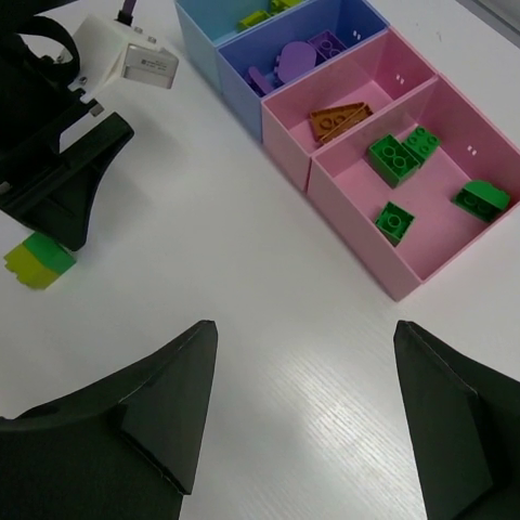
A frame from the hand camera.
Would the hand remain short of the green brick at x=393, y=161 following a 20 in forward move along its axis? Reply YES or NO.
NO.
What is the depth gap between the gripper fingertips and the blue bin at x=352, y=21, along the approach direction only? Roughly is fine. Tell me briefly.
Approximately 17 in.
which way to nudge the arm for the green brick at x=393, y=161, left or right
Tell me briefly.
Looks like right.
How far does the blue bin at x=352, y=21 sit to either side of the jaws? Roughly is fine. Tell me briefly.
2 in right, roughly.
